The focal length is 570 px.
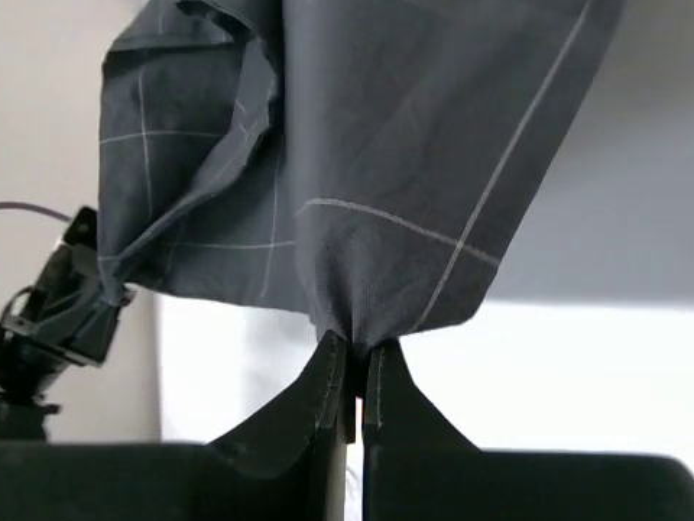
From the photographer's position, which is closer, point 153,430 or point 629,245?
point 629,245

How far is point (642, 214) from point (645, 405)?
114mm

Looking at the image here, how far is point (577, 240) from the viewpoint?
357 mm

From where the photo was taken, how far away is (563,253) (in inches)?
14.37

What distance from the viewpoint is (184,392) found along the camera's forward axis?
2.706 feet

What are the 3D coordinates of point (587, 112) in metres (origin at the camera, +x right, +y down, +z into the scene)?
(0.152, -0.094, 0.349)

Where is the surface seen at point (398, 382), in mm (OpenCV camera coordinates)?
(10, 23, 105)

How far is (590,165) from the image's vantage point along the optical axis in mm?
349

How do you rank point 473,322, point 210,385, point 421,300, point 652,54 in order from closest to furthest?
1. point 421,300
2. point 652,54
3. point 473,322
4. point 210,385

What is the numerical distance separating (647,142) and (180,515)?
13.95 inches

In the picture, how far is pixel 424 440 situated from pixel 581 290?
0.311 meters

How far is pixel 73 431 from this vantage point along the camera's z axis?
33.10 inches

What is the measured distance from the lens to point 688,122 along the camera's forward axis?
304mm

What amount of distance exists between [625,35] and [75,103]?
74.1 centimetres

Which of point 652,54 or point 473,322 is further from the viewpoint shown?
point 473,322

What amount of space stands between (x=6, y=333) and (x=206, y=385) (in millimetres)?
306

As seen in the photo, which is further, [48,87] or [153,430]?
[153,430]

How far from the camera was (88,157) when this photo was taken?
83.8cm

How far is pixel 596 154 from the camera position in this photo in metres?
0.346

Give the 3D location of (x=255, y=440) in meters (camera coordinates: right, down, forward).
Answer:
(-0.013, 0.025, 0.079)

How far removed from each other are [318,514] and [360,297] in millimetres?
78

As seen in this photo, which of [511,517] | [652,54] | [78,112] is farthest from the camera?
[78,112]

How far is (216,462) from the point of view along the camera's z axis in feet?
0.125
